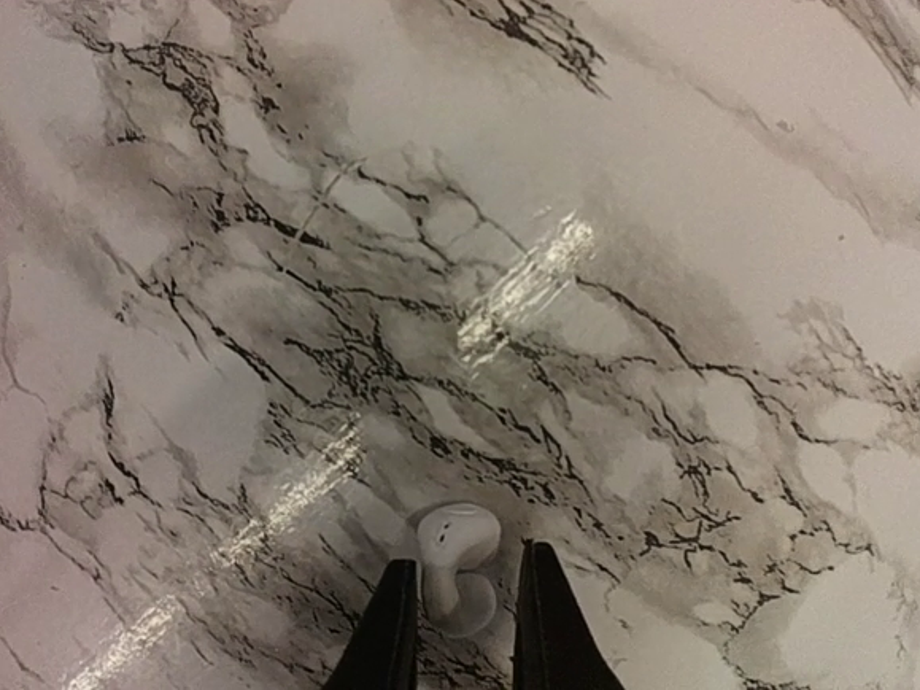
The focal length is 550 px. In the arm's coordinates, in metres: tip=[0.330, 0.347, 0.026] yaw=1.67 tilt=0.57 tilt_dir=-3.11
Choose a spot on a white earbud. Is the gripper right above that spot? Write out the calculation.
White earbud: at (460, 534)
Spot straight below the gripper: (441, 560)
Gap right in the image: about 0.004 m
Gap up in the image: about 0.006 m
Image right, in the arm's axes = (cos(yaw), sin(yaw)) = (cos(1.67), sin(1.67)) = (-0.099, 0.995)
Image up, in the arm's axes = (-sin(yaw), cos(yaw)) = (-0.995, -0.099)
Move = gap right * image right + gap up * image up = 0.004 * (-0.099, 0.995) + 0.006 * (-0.995, -0.099) = (-0.006, 0.003) m
Target = tip + move = (0.330, 0.347) + (-0.006, 0.003) = (0.324, 0.350) m
Length of the move = sqrt((-0.006)^2 + 0.003^2) = 0.007 m
Lined up (within 0.02 m)? 0.007 < 0.02, so yes
